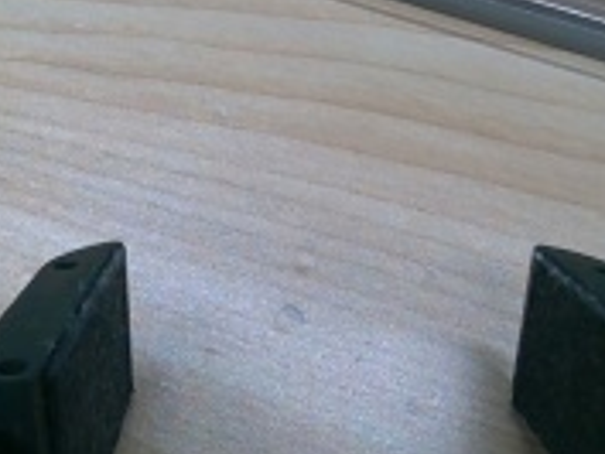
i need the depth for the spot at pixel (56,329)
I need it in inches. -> 2.8in from the camera.
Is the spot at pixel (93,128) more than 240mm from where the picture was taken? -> No
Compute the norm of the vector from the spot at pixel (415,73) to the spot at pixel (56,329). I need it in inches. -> Approximately 3.6in.
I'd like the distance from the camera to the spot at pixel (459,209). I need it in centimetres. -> 12.4cm or so.
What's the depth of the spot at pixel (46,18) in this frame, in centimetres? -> Approximately 14.4cm.
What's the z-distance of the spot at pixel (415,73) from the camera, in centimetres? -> It's roughly 14.0cm from the lens.
